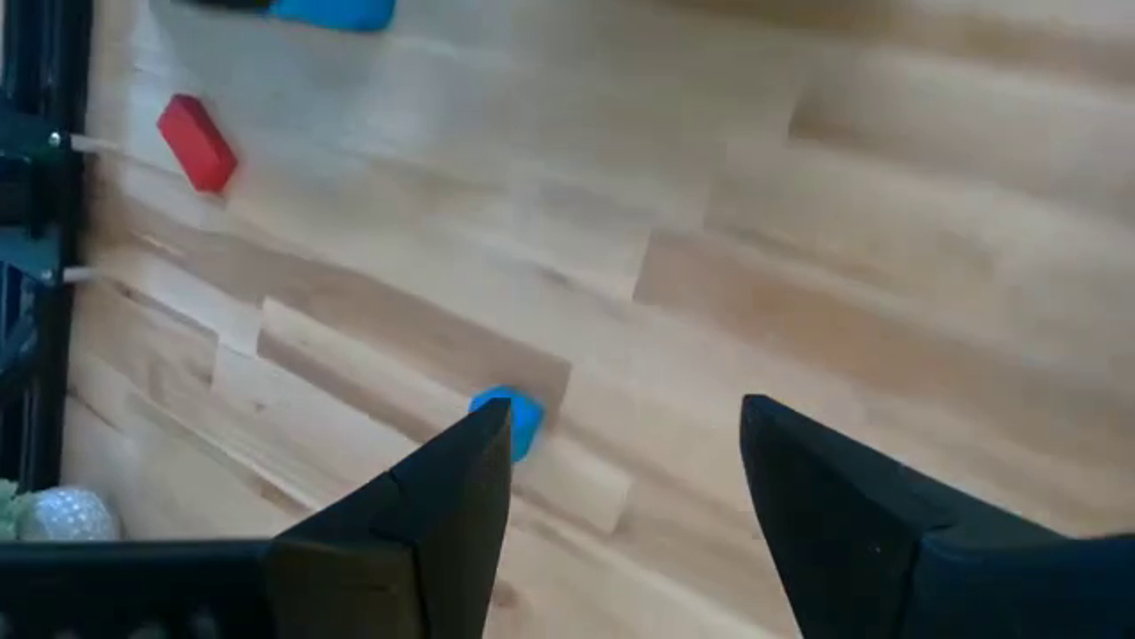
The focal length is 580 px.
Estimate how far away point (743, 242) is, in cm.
26.7
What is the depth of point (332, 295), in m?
0.37
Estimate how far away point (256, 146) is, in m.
0.38
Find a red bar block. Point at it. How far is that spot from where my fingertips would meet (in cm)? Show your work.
Where the fingertips would meet: pixel (633, 420), depth: about 10.9 cm
Red bar block: pixel (187, 126), depth: about 38.5 cm
Ahead = object depth - fingertip depth = 38.5 - 10.9 = 27.6 cm
Right of the fingertips: about -27.5 cm
Down from the fingertips: about -15.1 cm
Total distance = sqrt(ahead^2 + right^2 + down^2) = sqrt(27.6^2 + (-27.5)^2 + (-15.1)^2) = 41.8 cm
